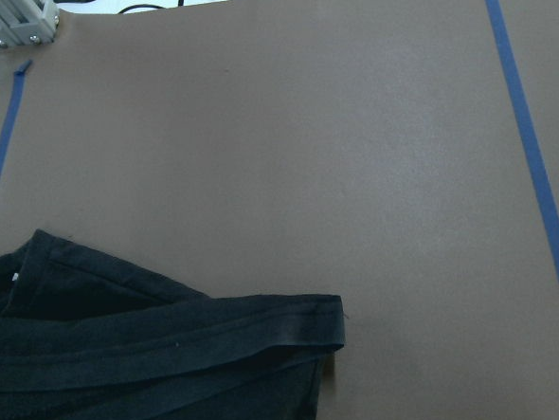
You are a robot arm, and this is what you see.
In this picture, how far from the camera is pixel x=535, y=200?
27.9 centimeters
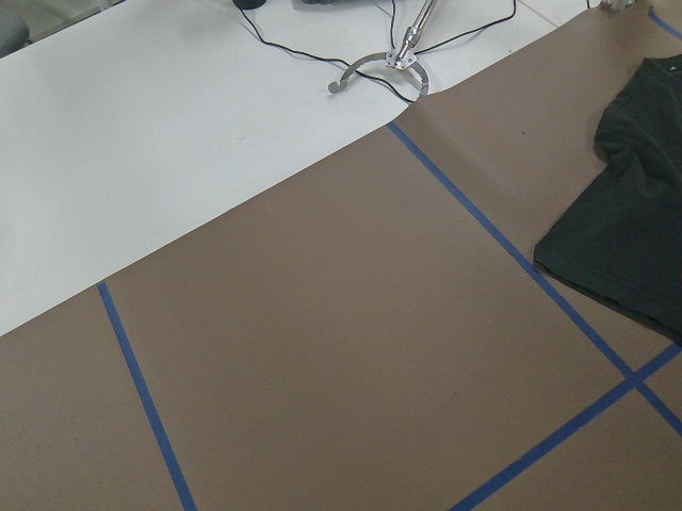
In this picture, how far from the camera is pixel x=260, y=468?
45.4 centimeters
